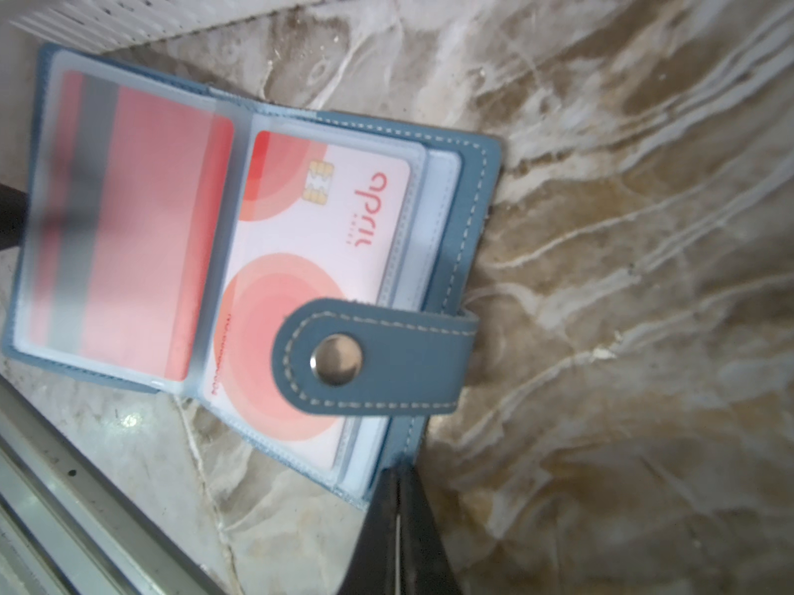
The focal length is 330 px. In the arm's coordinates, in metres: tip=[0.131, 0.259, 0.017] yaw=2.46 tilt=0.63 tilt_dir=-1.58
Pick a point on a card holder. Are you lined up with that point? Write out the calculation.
Card holder: at (427, 263)
Spot straight below the gripper: (401, 478)
Offset right in the image ≈ 0.012 m
Offset up in the image ≈ 0.058 m
Image right, in the arm's axes = (cos(yaw), sin(yaw)) = (cos(2.46), sin(2.46)) = (-0.777, 0.630)
Image up, in the arm's axes = (-sin(yaw), cos(yaw)) = (-0.630, -0.777)
Move = offset right × image right + offset up × image up = 0.012 × (-0.777, 0.630) + 0.058 × (-0.630, -0.777) = (-0.046, -0.038) m
New position = tip + move = (0.131, 0.259) + (-0.046, -0.038) = (0.085, 0.221) m
Length of the move = √((-0.046)² + (-0.038)²) = 0.060 m
Lined up (within 0.02 m)? 0.060 ≥ 0.02, so no
